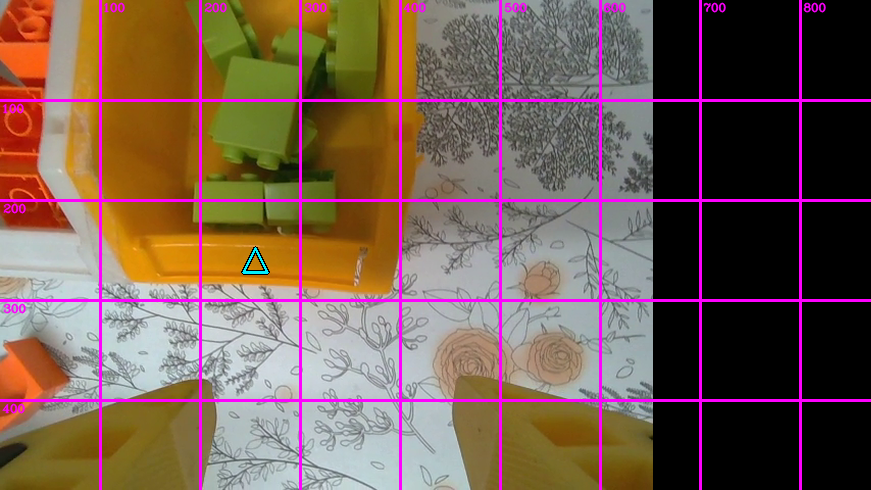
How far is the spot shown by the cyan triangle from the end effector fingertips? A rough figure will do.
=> About 9 cm.
